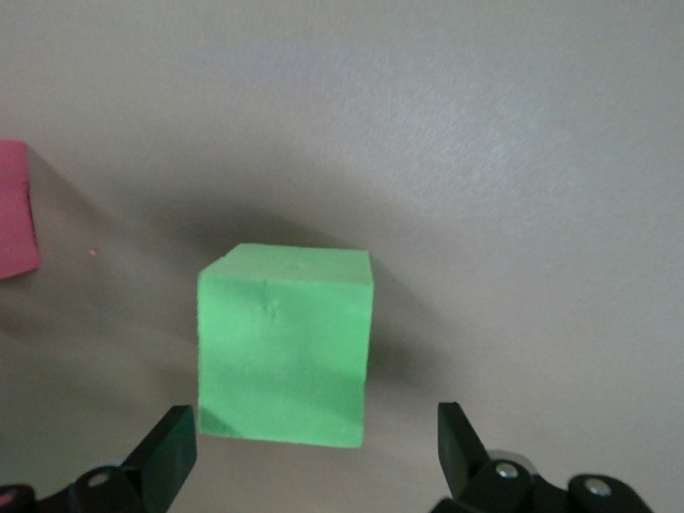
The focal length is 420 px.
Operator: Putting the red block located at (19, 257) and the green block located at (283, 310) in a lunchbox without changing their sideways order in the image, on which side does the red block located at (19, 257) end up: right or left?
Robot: Left
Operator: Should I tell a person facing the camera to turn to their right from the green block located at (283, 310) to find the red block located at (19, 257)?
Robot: Yes
